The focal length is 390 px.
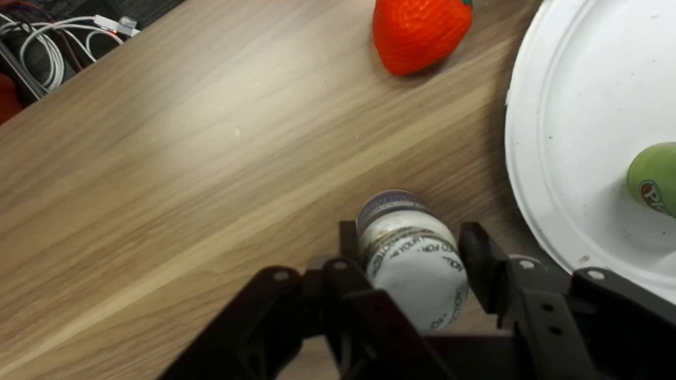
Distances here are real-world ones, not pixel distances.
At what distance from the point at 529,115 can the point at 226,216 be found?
0.571ft

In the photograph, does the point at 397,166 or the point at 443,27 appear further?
the point at 397,166

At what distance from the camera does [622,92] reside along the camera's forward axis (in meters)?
0.204

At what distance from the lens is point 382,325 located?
0.090 metres

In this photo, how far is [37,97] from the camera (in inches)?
47.16

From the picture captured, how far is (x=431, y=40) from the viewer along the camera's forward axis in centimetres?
17.2

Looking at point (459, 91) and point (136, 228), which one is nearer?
point (459, 91)

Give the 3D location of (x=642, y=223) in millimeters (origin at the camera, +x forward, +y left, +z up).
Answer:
(216, -169, -17)

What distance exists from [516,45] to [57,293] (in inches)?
12.18

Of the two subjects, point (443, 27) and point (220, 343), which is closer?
point (220, 343)

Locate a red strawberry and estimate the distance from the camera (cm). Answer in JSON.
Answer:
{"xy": [420, 34], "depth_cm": 17.0}

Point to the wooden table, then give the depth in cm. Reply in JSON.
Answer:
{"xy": [185, 173], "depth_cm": 22.7}

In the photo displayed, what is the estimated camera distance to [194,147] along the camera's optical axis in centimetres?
22.3

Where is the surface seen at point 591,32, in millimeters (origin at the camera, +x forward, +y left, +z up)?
(195, -127, 81)

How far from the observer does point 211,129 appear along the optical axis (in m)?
0.221

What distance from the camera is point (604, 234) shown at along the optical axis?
21.6 cm

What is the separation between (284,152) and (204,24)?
8.2 centimetres

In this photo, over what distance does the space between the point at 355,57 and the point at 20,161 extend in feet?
0.681

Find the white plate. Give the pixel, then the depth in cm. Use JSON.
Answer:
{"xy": [580, 132], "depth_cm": 20.8}

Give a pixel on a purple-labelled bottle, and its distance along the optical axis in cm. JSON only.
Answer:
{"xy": [416, 280], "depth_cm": 14.0}

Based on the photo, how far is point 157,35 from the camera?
0.214 m
